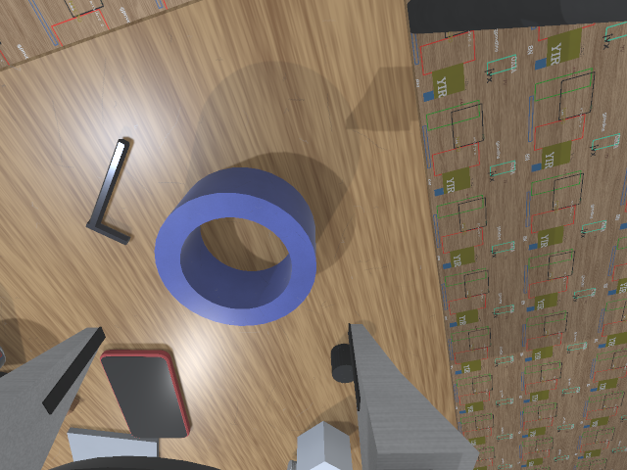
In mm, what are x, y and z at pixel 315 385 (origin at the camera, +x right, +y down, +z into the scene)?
(3, 162, 371)

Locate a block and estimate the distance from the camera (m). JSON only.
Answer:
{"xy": [323, 448], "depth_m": 0.375}

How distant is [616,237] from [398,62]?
1.580 meters

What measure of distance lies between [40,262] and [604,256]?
1.763 metres

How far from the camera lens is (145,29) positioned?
208 millimetres

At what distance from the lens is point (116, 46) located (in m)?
0.212

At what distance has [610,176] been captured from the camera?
47.43 inches

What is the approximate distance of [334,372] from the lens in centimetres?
32.2

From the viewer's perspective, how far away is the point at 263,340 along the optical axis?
337mm

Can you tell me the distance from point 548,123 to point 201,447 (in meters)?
1.294

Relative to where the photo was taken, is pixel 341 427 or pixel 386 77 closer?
pixel 386 77

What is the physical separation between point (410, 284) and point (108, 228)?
0.255m

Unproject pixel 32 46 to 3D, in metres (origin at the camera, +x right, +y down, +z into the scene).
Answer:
(-0.813, -0.546, 0.994)

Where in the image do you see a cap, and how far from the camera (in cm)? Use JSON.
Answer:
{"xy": [341, 363], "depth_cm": 32.0}

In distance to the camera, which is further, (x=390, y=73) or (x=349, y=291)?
(x=349, y=291)

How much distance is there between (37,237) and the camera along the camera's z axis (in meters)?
0.278

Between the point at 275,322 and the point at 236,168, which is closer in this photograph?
the point at 236,168

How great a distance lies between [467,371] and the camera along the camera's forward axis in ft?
5.583

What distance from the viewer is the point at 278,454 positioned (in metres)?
0.437

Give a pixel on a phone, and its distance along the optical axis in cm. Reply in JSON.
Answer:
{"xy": [147, 392], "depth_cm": 36.1}

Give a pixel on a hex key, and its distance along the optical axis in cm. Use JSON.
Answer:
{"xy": [107, 194], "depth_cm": 25.3}

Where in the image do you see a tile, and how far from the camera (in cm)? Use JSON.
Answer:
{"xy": [109, 445], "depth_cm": 41.2}
